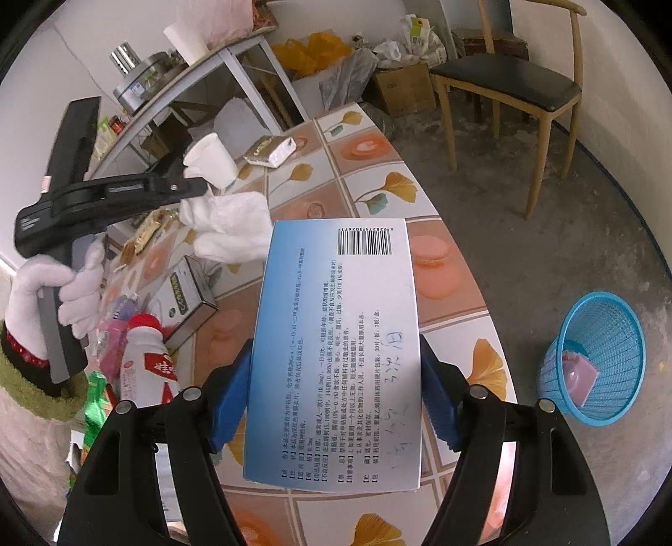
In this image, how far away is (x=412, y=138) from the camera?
3.398 ft

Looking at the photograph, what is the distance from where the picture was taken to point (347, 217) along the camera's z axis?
24.3 cm

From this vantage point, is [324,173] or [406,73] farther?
[406,73]

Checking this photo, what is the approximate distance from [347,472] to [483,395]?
55mm

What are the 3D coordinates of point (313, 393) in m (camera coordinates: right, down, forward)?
(-0.007, 0.044, 0.092)

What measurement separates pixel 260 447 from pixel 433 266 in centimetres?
17.0

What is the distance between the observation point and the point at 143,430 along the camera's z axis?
5.7 centimetres

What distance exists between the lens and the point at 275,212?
297 mm

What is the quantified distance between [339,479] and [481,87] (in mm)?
763

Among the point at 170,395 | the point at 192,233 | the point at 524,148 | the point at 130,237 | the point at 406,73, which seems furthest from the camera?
the point at 130,237

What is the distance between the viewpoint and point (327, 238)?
0.406ft

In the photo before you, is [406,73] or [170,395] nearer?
[170,395]

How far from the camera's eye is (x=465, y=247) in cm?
69.2

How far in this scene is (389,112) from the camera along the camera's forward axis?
114.0 centimetres

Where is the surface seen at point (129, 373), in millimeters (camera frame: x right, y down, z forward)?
(-171, 81, 157)

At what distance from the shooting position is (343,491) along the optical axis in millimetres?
71

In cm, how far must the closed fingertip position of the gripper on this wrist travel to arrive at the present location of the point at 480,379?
10.1

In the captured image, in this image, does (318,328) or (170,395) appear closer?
(318,328)

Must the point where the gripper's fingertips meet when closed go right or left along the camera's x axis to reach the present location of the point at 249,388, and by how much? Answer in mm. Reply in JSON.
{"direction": "left", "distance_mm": 35}

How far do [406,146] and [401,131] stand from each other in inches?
5.91

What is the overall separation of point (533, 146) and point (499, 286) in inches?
28.91

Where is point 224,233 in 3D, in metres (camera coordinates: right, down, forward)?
(-0.096, -0.039, 0.215)

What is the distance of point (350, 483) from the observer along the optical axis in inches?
2.86

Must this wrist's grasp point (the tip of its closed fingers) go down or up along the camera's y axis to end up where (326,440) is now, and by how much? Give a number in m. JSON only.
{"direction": "down", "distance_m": 0.024}

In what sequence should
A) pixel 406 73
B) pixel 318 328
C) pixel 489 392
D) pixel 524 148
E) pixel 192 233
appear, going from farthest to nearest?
pixel 406 73 > pixel 524 148 > pixel 192 233 > pixel 318 328 > pixel 489 392

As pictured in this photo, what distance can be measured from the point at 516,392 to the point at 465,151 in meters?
0.902

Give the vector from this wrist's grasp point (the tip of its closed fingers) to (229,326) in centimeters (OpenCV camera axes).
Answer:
(-10.0, 1.1, 10.3)
